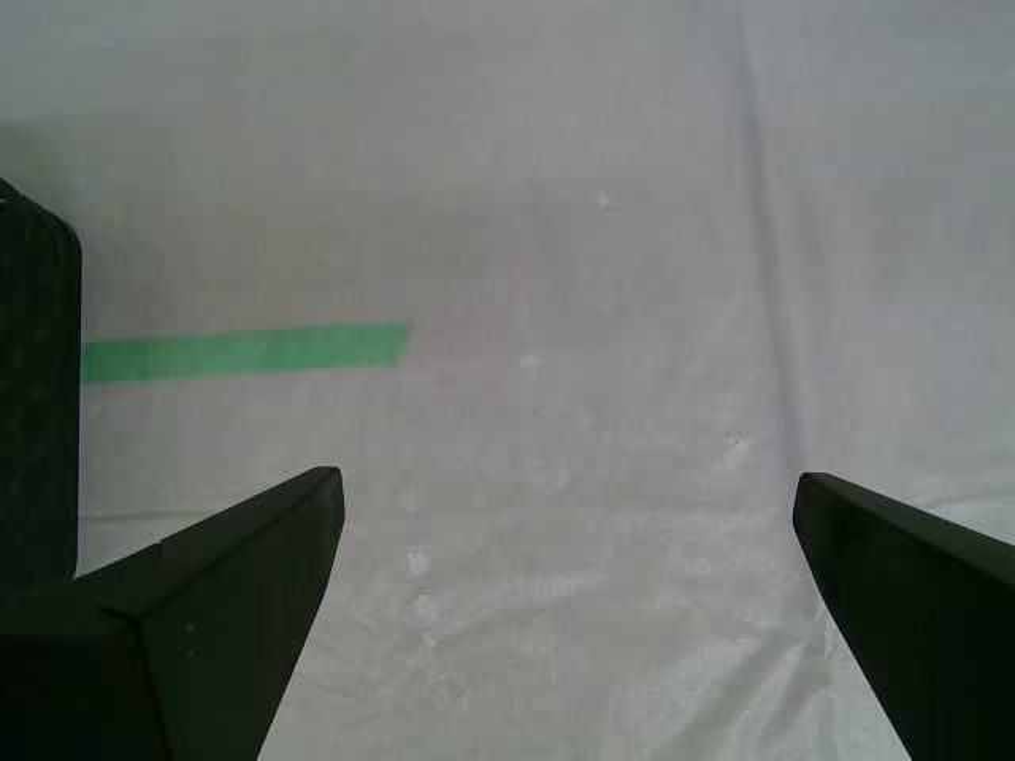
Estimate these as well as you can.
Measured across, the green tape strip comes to 1.9 cm.
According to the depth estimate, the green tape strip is 27.0 cm from the camera.
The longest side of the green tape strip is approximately 14.4 cm.
